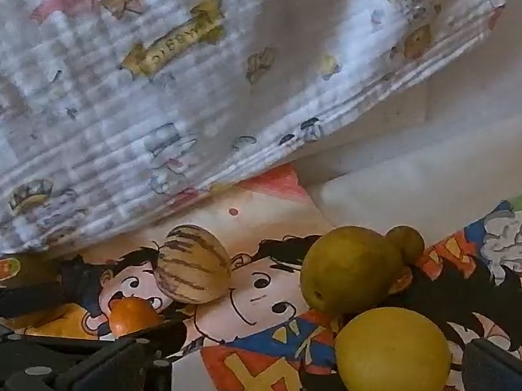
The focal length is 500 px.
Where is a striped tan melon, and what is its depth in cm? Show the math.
Pixel: (193, 274)
Opposite edges: (192, 225), (192, 303)
Span in the image = 303 − 225 = 78 px
Physical span ≈ 5.2 cm
Depth = focal length × physical span / span in the image = 500 × 5.2 / 78 = 33.3 cm
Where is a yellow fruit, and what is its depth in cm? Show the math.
Pixel: (394, 357)
Opposite edges: (337, 368), (450, 353)
Span in the image = √((450 − 337)² + (368 − 353)²) = 114 px
Physical span ≈ 5.9 cm
Depth = focal length × physical span / span in the image = 500 × 5.9 / 114 = 25.9 cm
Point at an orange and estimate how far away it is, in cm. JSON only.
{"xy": [131, 315], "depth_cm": 30.5}
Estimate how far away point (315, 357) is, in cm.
29.1
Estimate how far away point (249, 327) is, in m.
0.318
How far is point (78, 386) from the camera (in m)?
0.092
